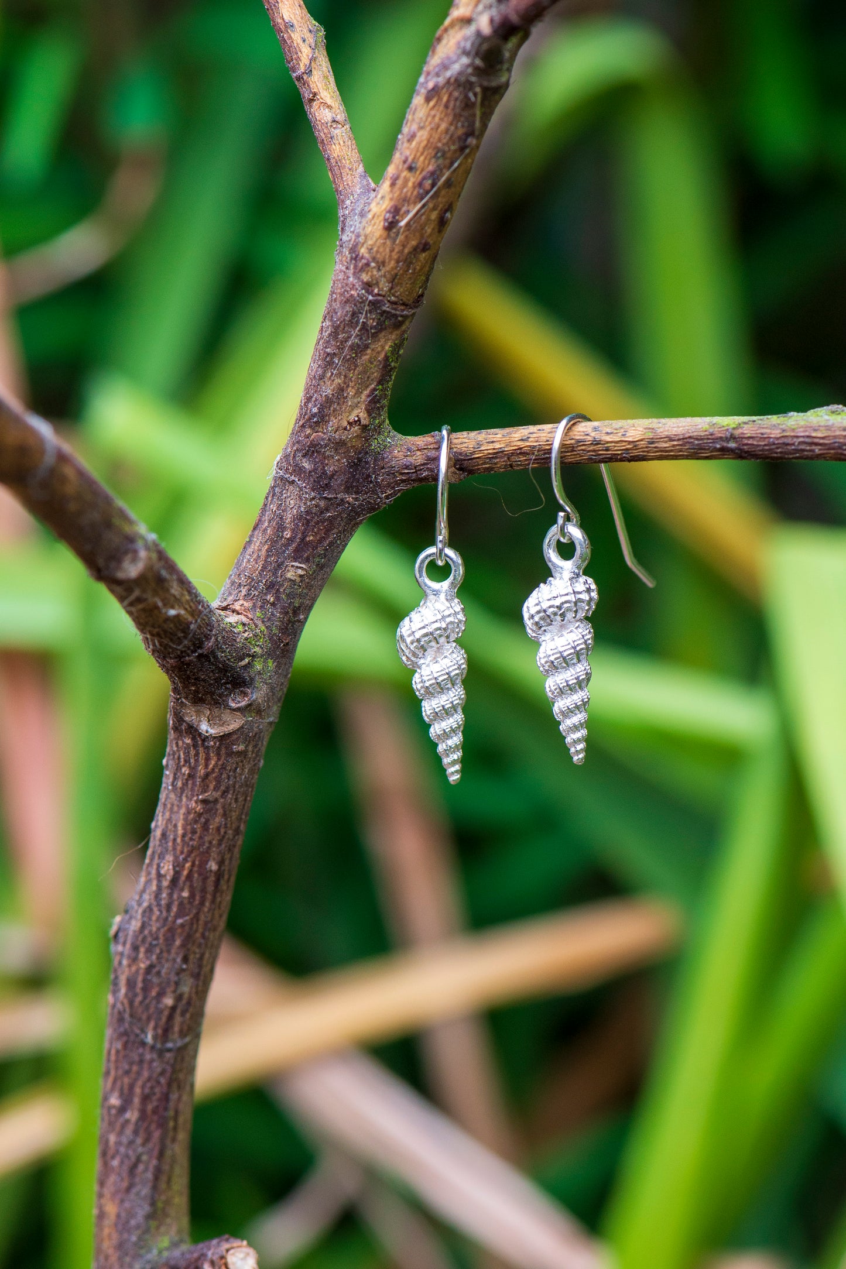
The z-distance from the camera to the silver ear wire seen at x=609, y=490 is 17 cm.
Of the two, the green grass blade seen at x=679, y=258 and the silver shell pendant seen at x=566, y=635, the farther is the green grass blade.
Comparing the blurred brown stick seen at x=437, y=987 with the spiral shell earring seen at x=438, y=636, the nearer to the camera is the spiral shell earring.
